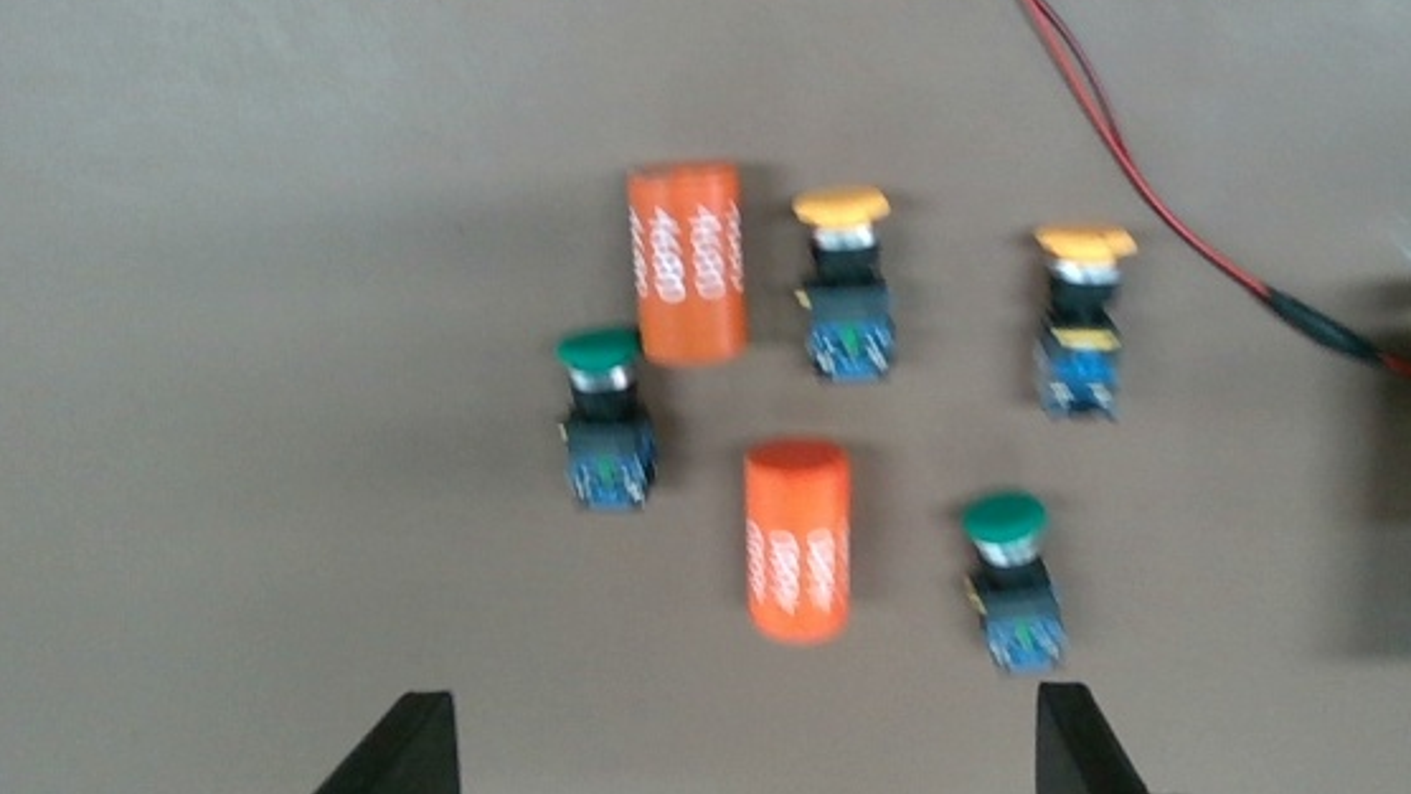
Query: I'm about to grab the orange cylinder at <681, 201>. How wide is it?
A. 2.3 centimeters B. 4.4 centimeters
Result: B
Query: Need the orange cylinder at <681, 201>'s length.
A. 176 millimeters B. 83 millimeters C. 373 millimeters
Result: B
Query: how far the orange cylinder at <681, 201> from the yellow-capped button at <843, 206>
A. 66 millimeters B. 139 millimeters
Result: A
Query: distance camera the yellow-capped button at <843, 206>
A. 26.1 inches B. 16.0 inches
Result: B
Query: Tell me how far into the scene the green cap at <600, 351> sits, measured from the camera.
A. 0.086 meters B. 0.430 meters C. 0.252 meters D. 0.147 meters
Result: B
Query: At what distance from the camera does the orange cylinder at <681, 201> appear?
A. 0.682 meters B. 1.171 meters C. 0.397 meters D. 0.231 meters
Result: C
